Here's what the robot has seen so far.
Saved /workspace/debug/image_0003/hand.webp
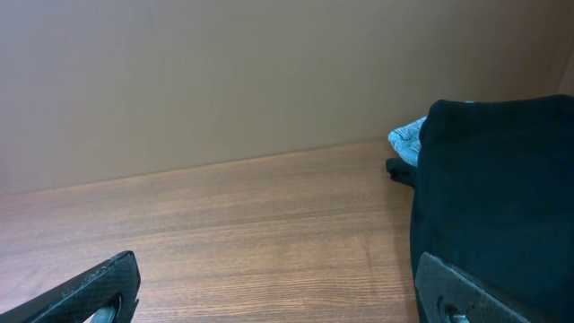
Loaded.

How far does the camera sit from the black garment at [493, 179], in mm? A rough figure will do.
~358 mm

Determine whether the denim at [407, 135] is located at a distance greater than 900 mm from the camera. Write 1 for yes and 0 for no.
0

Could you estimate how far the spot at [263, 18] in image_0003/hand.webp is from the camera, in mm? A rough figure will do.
~511 mm

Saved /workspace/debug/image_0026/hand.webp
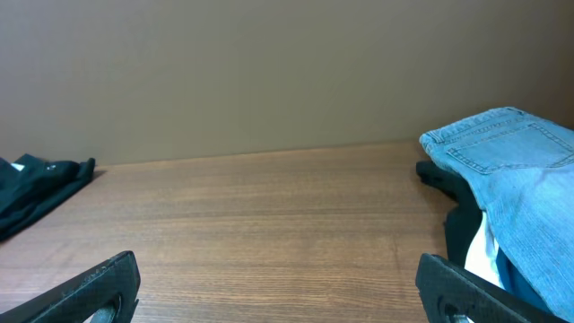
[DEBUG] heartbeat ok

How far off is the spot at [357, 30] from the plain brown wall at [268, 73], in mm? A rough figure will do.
~178 mm

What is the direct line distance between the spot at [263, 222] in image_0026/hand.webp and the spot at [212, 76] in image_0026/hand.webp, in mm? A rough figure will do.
~319 mm

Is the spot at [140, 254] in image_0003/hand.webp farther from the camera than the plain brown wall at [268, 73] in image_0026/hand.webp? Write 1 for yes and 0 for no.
0

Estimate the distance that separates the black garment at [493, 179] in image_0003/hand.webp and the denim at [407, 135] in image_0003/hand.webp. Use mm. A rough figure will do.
~199 mm

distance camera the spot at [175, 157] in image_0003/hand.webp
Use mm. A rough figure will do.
~650 mm

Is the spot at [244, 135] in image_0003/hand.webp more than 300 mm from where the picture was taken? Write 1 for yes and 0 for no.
1

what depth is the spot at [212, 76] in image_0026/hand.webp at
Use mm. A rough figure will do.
~578 mm

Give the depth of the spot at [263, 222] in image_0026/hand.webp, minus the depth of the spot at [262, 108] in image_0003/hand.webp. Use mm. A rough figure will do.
-163 mm

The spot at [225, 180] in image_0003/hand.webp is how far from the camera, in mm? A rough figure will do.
~578 mm

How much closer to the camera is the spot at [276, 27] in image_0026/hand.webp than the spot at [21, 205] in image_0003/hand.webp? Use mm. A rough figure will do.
118 mm

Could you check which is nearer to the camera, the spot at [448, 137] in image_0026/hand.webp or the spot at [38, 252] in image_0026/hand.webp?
the spot at [38, 252] in image_0026/hand.webp

